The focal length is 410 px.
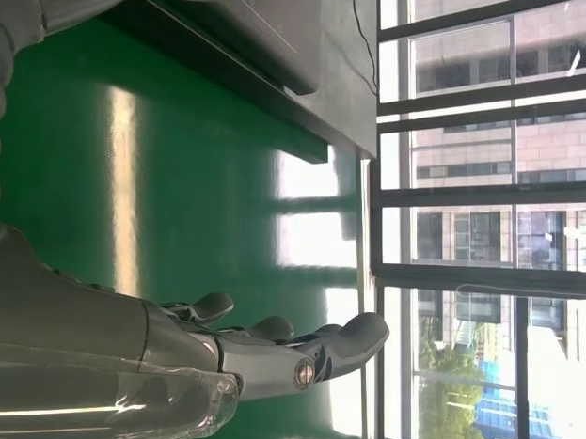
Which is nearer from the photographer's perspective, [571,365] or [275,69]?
[275,69]

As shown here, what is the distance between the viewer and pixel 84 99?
0.833 feet

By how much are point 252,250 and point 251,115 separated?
0.144m

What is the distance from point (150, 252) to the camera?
1.016 ft

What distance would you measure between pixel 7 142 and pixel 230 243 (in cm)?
22.1

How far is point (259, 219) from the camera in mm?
449

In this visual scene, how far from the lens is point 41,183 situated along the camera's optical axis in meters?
0.232

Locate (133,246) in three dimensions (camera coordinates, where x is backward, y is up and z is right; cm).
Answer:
(-29.4, -2.0, -11.9)

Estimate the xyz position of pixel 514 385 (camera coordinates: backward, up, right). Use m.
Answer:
(-2.335, -0.950, 1.262)

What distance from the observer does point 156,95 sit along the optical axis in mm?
308

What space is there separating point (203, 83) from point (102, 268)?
0.599ft

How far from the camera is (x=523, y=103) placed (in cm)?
219.3

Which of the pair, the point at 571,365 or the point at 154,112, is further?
the point at 571,365

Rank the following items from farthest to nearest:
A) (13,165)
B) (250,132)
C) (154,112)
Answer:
(250,132)
(154,112)
(13,165)

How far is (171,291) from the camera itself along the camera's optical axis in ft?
1.090

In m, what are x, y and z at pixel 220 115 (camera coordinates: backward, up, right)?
(-0.379, 0.098, -0.069)

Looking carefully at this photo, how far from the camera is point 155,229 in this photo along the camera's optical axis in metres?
0.314

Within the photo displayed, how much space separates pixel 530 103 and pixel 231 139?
2.274 metres

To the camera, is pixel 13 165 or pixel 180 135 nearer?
pixel 13 165

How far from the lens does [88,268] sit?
262 millimetres

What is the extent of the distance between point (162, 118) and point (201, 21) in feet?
0.262

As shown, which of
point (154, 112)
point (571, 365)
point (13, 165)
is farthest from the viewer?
point (571, 365)

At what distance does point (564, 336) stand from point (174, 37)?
2612mm
